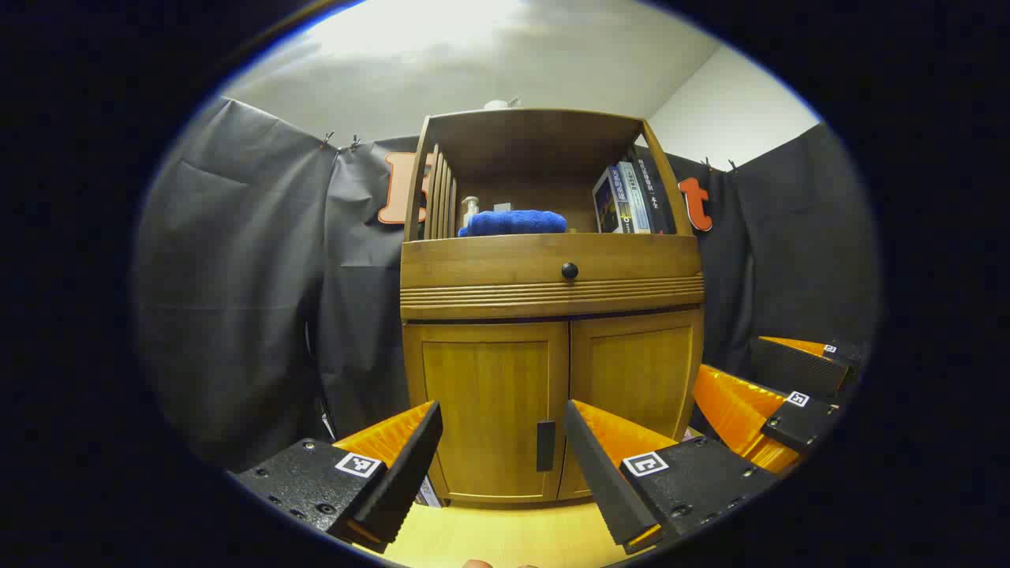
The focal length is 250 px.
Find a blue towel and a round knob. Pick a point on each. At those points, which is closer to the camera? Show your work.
Blue towel: pixel (513, 222), depth ≈ 41.7 cm
Round knob: pixel (569, 270), depth ≈ 36.1 cm
Depths: 36.1 < 41.7
Answer: round knob
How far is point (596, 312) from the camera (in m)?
0.367
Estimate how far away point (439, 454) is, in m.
0.362
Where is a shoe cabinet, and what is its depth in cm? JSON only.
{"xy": [552, 331], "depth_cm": 37.3}
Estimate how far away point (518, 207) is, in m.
0.780
